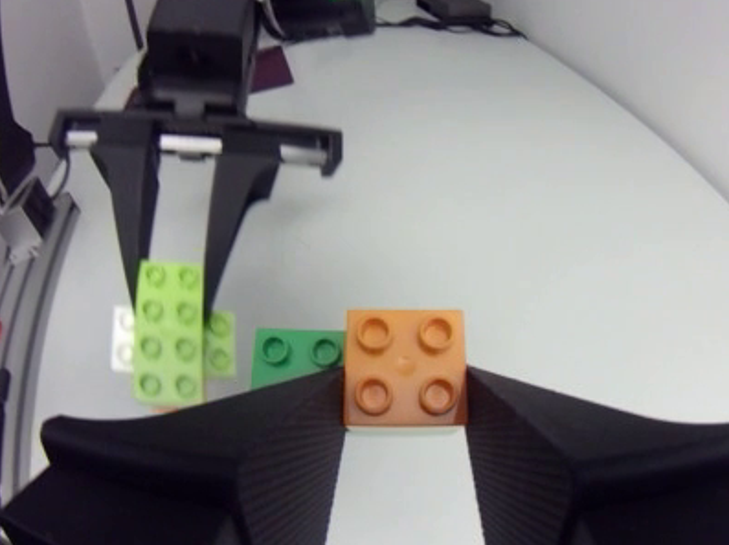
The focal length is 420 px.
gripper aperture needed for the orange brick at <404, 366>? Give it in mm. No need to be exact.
32

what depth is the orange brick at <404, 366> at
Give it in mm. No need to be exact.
109

